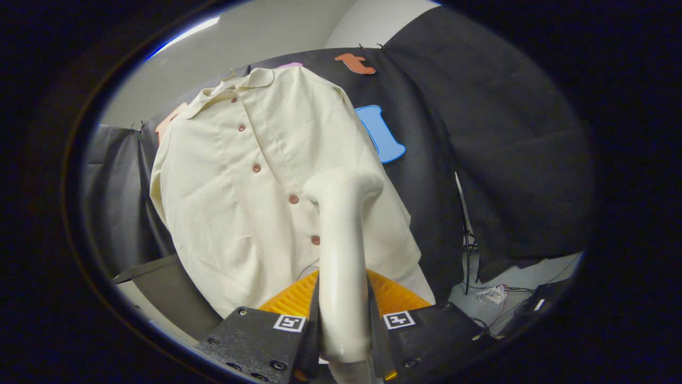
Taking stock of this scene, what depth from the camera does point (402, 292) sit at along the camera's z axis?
0.098 meters

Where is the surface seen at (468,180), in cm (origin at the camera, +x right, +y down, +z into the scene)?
(64.4, -11.1, 74.7)

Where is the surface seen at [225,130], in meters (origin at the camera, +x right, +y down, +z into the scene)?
(-0.220, -0.144, 0.241)

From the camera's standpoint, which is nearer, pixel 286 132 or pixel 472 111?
pixel 286 132

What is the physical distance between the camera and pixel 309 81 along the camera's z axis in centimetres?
29.6

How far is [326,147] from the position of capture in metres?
0.273

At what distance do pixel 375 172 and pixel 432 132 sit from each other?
0.643 meters

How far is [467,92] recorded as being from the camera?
54.4 centimetres

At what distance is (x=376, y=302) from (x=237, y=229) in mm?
225

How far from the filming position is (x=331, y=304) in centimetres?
9.0

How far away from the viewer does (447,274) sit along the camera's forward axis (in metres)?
0.728

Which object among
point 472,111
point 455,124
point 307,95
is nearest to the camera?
point 307,95

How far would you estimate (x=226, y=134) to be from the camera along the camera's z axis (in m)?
0.240

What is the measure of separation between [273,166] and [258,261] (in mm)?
167

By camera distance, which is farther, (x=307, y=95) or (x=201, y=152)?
(x=307, y=95)

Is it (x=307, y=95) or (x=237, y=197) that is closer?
(x=237, y=197)

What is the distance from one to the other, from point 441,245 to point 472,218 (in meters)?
0.301

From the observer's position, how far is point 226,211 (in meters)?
0.222

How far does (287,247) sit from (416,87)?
3.415 feet

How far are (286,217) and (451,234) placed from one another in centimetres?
79.2

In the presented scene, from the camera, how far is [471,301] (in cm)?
69.9

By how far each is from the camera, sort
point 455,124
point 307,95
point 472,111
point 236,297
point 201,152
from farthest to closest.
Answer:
point 455,124
point 472,111
point 307,95
point 201,152
point 236,297

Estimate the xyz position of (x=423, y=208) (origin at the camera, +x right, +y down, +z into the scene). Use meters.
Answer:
(0.324, 0.044, 0.677)
